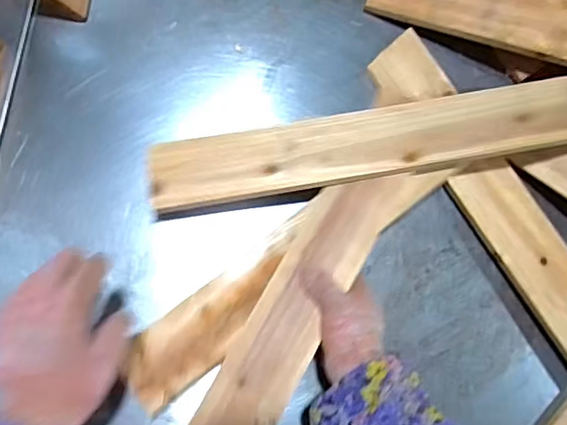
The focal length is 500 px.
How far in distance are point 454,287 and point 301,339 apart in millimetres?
219

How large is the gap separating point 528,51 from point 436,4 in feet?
0.413

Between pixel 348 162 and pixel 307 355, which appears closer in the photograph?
pixel 307 355

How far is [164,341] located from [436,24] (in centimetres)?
50.3

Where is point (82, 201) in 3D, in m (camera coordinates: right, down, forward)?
(-0.230, -0.011, 0.575)

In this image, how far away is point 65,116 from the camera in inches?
23.39

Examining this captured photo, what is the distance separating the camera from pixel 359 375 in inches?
17.70

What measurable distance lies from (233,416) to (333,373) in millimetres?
109

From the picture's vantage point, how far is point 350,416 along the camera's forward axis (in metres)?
0.453

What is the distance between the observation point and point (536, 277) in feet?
1.962

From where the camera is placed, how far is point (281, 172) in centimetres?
55.9

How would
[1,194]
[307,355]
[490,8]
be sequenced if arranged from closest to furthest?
[307,355] < [1,194] < [490,8]

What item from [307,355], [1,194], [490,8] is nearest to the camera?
[307,355]

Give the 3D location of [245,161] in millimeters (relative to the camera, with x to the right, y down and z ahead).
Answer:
(-41, -54, 554)

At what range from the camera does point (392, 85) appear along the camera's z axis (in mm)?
629

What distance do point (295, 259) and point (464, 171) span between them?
240 millimetres

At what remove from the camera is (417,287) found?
0.600m

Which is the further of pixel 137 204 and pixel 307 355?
pixel 137 204

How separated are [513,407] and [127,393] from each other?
452 millimetres

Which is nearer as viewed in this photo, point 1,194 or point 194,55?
point 1,194

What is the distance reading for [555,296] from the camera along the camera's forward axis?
1.939 ft

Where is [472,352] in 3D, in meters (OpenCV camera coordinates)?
(0.230, 0.172, 0.590)

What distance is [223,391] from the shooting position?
491mm
